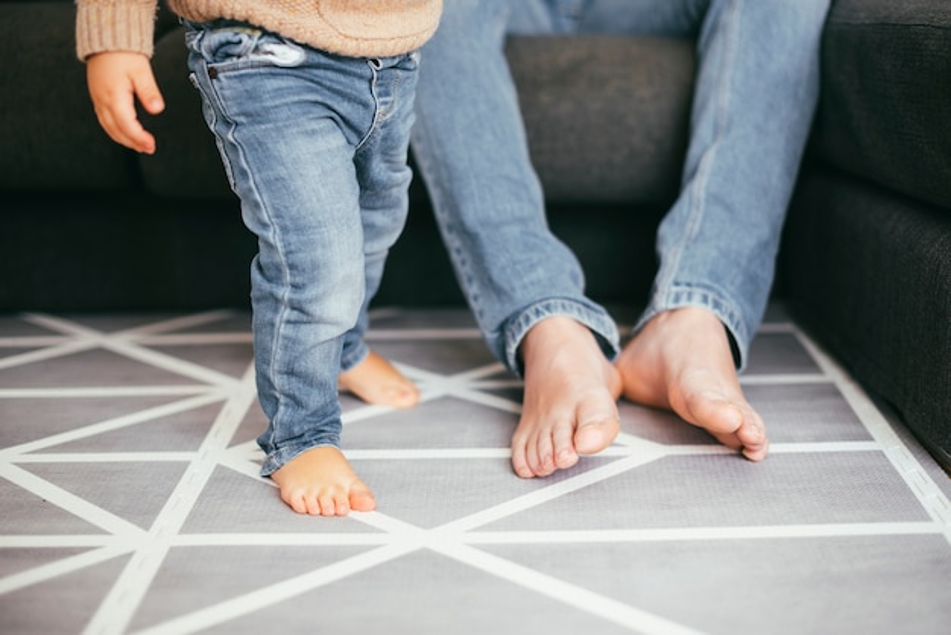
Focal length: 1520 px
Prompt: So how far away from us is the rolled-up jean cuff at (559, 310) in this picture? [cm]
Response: 164.5 cm

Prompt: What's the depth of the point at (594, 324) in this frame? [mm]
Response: 1651 mm

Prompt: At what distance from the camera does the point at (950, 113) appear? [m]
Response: 1.464 m

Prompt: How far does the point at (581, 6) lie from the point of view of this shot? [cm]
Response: 205.1 cm

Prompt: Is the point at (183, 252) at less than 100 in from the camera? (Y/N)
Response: Y

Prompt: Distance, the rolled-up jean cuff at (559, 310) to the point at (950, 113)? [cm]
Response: 45.1 cm

